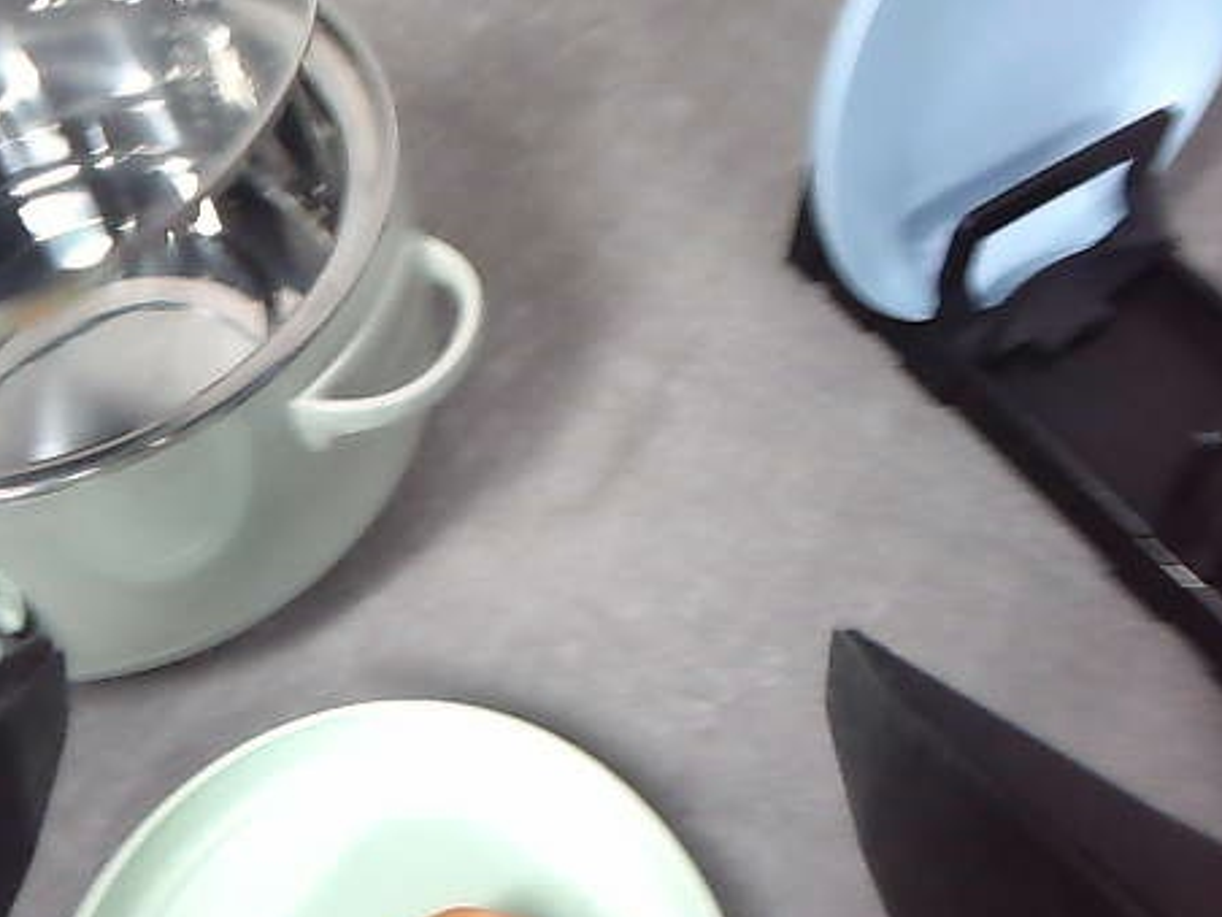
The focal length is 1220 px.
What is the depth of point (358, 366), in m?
0.364
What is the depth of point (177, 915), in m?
0.376
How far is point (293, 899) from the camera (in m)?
0.381
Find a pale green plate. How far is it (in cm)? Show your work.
Location: (366, 818)
Edge pixels: (104, 868), (696, 868)
Apparent size = 696 − 104 = 592 px
Actual size ≈ 17.6 cm
Distance = focal length × actual size / apparent size = 1220 × 17.6 / 592 = 36.3 cm
